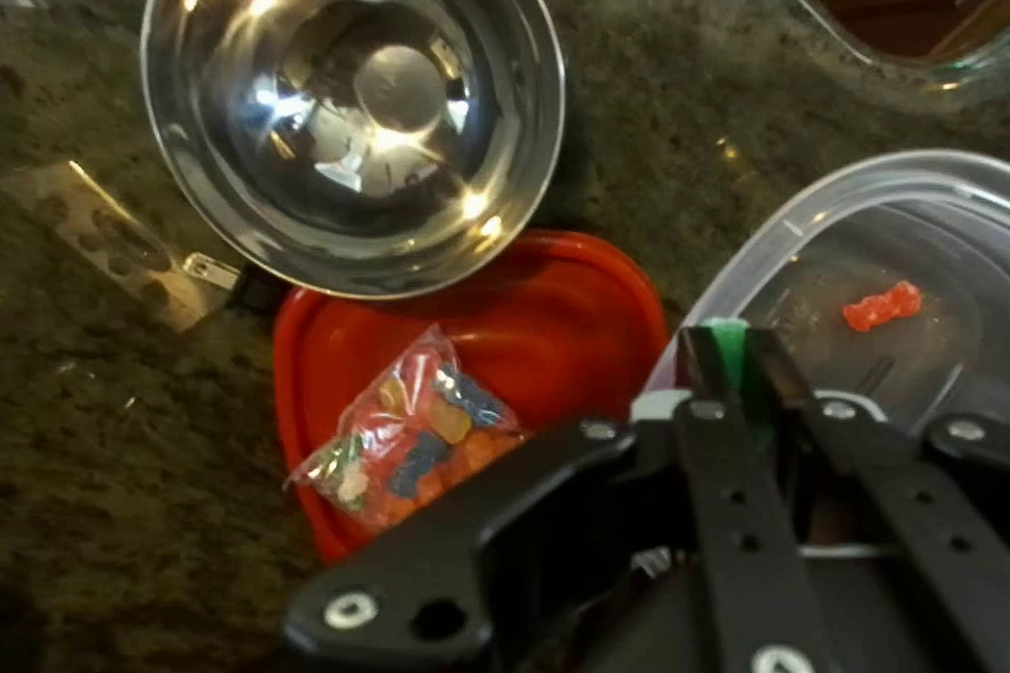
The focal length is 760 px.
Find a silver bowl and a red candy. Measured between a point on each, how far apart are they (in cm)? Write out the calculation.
Silver bowl: pixel (398, 92), depth ≈ 26.0 cm
Red candy: pixel (882, 307), depth ≈ 29.9 cm
Difference in the image plane ≈ 19.5 cm
Depth difference = 29.9 - 26.0 = 3.9 cm
Distance = sqrt(difference in the image plane^2 + depth difference^2) = sqrt(19.5^2 + 3.9^2) = 19.9 cm
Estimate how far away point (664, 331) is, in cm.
29.9
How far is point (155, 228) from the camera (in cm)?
29.4
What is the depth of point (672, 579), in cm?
9.2
